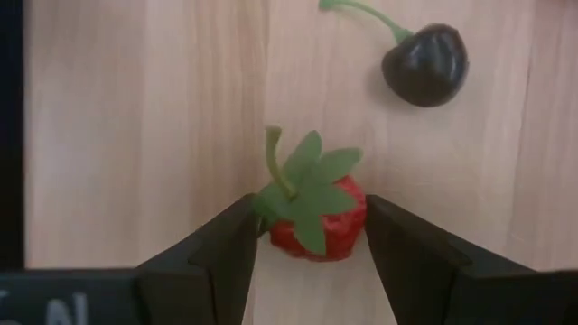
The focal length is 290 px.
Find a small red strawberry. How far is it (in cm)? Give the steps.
Location: (310, 204)
Edges: (301, 257), (321, 145)
Apparent size = √((321 - 301)² + (257 - 145)²) = 114 px
Actual size ≈ 4.0 cm
Distance from the camera = focal length × actual size / apparent size = 290 × 4.0 / 114 = 10.2 cm
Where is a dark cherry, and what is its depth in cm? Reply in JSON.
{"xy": [424, 64], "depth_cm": 8.7}
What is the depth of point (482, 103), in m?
0.105
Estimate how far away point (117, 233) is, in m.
0.114
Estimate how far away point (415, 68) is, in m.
0.088
